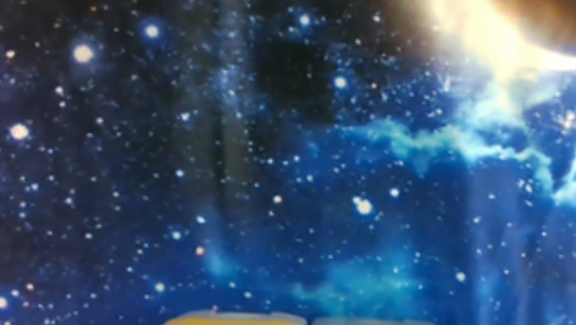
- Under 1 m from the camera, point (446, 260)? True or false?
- True
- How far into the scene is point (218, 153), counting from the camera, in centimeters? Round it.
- 43 cm
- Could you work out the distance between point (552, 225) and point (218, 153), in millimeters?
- 186 mm
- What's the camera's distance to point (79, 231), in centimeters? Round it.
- 44 cm
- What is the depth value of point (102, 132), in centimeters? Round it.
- 44 cm
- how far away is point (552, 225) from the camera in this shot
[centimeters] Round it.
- 42 cm
